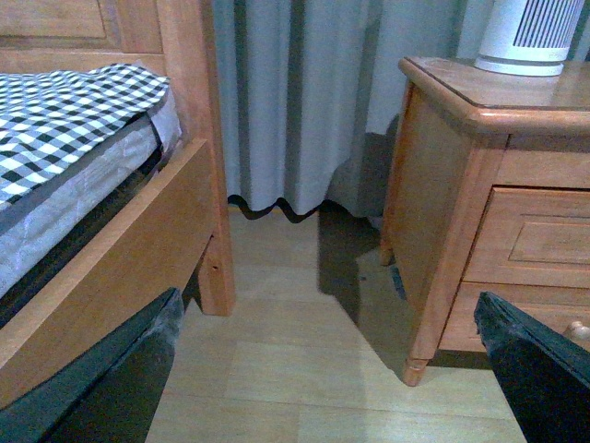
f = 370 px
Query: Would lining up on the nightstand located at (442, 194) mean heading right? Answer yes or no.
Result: Yes
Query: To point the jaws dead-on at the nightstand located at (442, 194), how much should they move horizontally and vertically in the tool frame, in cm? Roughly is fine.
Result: Right by 19 cm / down by 14 cm
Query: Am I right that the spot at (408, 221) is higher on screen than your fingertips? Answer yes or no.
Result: Yes
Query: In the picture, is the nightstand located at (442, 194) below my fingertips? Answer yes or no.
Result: No
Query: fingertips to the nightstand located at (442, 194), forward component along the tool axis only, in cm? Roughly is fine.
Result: 36 cm
